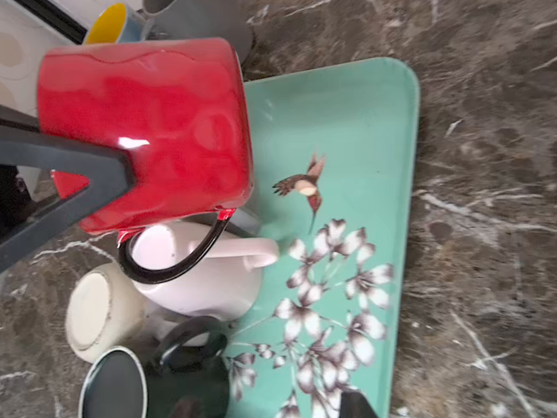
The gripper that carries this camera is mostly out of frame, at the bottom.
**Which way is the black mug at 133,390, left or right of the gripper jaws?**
left

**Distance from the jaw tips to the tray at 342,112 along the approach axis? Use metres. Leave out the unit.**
0.301

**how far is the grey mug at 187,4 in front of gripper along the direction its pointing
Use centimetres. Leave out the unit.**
37.1

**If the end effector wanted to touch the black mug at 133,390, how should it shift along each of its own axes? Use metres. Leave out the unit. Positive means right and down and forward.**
[-0.105, 0.150, 0.124]

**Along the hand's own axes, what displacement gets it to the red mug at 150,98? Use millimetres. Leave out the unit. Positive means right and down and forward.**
[-52, -57, 95]

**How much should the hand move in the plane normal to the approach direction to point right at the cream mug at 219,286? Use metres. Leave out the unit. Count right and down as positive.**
[-0.045, 0.105]

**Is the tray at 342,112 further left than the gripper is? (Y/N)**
N

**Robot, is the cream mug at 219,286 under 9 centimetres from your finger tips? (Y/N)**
N

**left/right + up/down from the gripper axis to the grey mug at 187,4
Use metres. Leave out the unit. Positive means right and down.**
[-0.092, -0.095]

